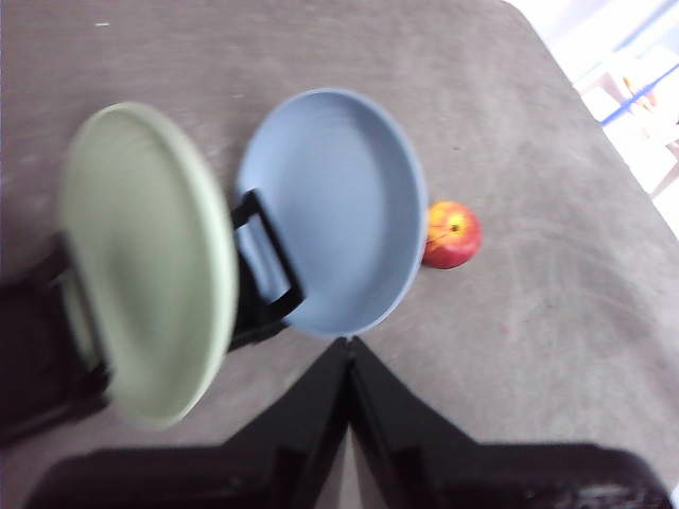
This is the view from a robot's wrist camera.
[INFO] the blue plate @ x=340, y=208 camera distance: 40.4 centimeters
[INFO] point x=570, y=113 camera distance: 84.7 centimeters
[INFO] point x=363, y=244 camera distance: 39.5 centimeters
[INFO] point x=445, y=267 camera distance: 52.8 centimeters
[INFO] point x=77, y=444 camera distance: 35.2 centimeters
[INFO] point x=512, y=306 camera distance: 58.6 centimeters
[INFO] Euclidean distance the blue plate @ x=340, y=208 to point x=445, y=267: 17.6 centimeters
